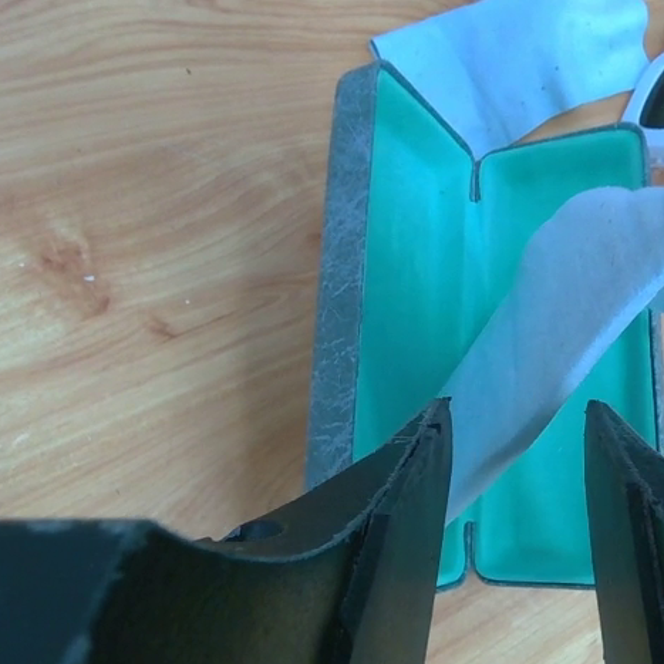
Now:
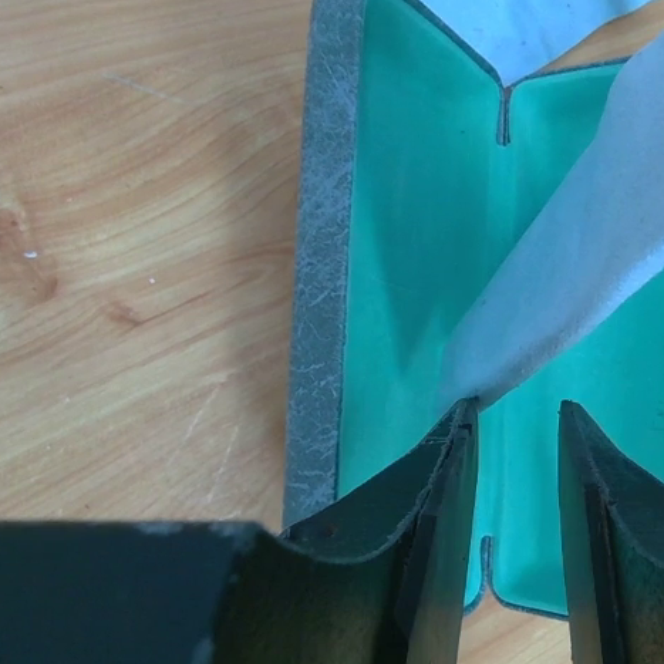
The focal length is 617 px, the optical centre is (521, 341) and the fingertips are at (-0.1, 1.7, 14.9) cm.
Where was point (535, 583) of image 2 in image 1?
[515, 563]
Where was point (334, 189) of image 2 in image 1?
[355, 210]
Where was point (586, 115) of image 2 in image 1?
[537, 182]
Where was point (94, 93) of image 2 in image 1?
[152, 157]
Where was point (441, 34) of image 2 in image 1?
[429, 116]
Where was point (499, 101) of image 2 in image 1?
[471, 169]
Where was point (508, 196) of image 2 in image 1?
[481, 240]
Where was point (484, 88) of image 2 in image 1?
[459, 159]
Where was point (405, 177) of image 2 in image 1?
[401, 221]
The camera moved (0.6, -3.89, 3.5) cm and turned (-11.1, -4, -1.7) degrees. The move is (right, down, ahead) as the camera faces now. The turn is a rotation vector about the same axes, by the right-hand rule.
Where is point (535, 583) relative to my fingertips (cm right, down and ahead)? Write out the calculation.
Same point in image 1: (515, 563)
Lens distortion: small
Without the rotation = (515, 563) rotated by (11.1, 4, 1.7) degrees = (553, 436)
Parallax in y = 436 − 583 = -147 px
Pixels from centre = 436 − 341 = 95 px
Depth = (focal length × move down − pixels from centre × move ahead) ÷ parallax = (617 × (-3.89) − 95 × 3.5) ÷ (-147) = (-2400.13 − 332.5) ÷ (-147) = -2732.63 ÷ (-147) = 18.6 cm
Right of the camera = (x − centre x) × depth ÷ focal length = (535 − 521) × 18.6 ÷ 617 = 0.4 cm
Down from the camera = (y − centre y) × depth ÷ focal length = (583 − 341) × 18.6 ÷ 617 = 7.3 cm
Offset = (right, down, depth) − fingertips = (0.4, 7.3, 18.6) − (-0.1, 1.7, 14.9) = (0.5, 5.6, 3.7) cm
If I closed now, would that point be between the fingertips? no
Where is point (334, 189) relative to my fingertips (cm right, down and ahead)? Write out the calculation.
Same point in image 1: (355, 210)
Lens distortion: small
Without the rotation = (355, 210) rotated by (11.1, 4, 1.7) degrees = (398, 77)
Parallax in y = 77 − 189 = -112 px
Pixels from centre = 77 − 341 = -264 px
Depth = (focal length × move down − pixels from centre × move ahead) ÷ parallax = (617 × (-3.89) − (-264) × 3.5) ÷ (-112) = (-2400.13 − (-924)) ÷ (-112) = -1476.13 ÷ (-112) = 13.2 cm
Right of the camera = (x − centre x) × depth ÷ focal length = (334 − 521) × 13.2 ÷ 617 = -4.0 cm
Down from the camera = (y − centre y) × depth ÷ focal length = (189 − 341) × 13.2 ÷ 617 = -3.3 cm
Offset = (right, down, depth) − fingertips = (-4.0, -3.3, 13.2) − (-0.1, 1.7, 14.9) = (-3.9, -5.0, -1.7) cm
If I closed now, would that point be between the fingertips? no
